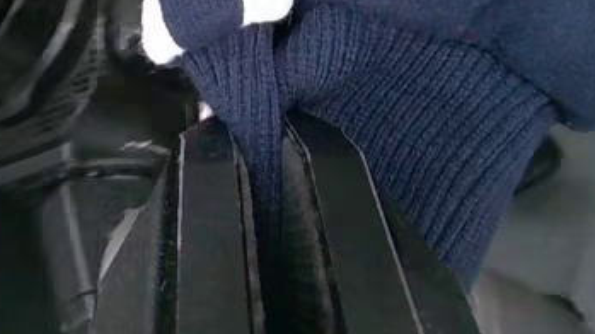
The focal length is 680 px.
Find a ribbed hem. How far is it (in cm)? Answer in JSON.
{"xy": [447, 126], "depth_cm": 9.5}
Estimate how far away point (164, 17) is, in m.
0.091
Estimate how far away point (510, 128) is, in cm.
9.5
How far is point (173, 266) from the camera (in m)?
0.066
